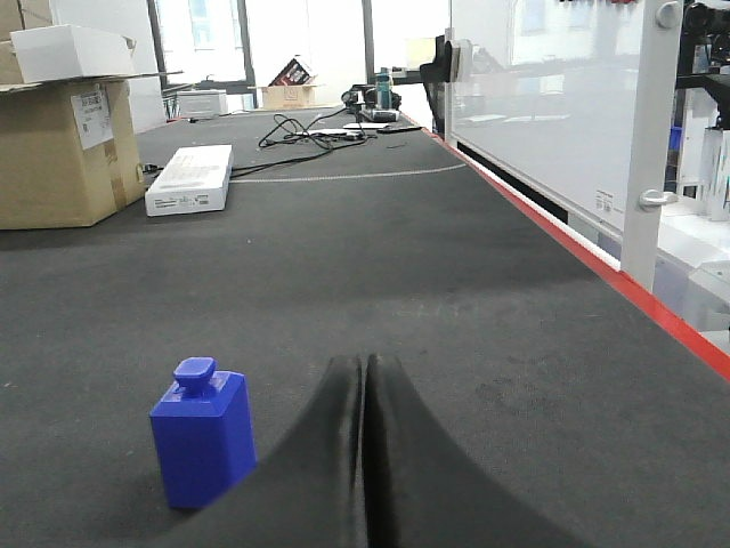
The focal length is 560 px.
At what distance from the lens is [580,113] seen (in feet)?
2.69

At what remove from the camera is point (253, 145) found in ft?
6.36

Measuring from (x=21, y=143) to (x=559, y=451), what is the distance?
96.0cm

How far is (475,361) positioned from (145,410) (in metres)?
0.28

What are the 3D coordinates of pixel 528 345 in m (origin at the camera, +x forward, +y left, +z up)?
(0.529, -0.151, -0.084)

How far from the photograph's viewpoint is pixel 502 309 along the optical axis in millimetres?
604

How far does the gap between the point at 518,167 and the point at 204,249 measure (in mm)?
638

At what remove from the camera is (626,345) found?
0.52 meters

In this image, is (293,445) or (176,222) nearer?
(293,445)

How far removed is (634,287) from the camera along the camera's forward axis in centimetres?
64.3

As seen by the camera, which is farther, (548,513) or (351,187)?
(351,187)

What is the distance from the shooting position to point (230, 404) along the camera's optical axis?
0.34 m

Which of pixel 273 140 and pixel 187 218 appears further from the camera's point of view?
pixel 273 140

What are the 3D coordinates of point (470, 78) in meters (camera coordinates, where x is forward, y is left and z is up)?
(1.521, -0.279, 0.475)

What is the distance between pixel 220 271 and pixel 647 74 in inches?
22.31

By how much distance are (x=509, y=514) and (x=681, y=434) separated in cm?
39.6

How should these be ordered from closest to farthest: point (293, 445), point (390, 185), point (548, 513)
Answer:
point (293, 445)
point (548, 513)
point (390, 185)

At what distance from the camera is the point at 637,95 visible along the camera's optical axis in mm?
640

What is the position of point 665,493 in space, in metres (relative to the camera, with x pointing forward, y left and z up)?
(0.346, -0.181, -0.145)

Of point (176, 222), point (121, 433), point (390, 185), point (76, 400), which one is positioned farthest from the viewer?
point (390, 185)

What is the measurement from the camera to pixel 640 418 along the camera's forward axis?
41.7 cm

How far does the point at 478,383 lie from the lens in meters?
0.47

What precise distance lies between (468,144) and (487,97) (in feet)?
0.79
